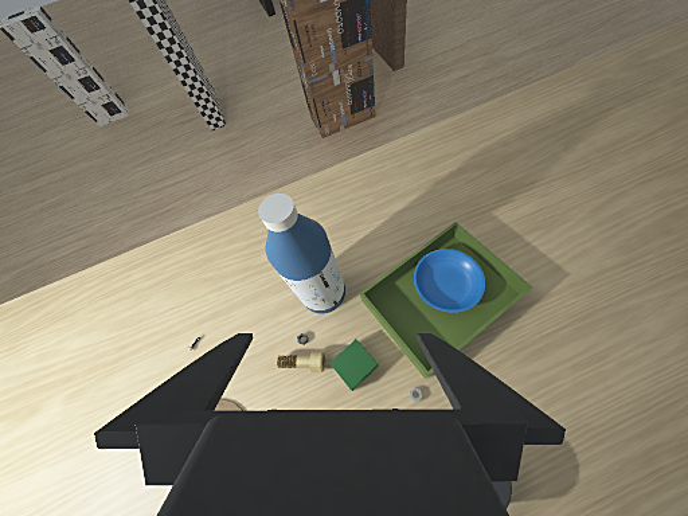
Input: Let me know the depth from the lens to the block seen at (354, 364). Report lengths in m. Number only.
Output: 0.352
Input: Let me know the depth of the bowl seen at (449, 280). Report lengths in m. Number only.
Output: 0.397
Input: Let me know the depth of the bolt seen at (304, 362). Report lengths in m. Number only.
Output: 0.363
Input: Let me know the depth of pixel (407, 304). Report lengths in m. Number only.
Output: 0.394
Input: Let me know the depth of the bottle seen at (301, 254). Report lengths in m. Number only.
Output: 0.274
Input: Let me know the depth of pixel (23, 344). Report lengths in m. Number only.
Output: 0.449
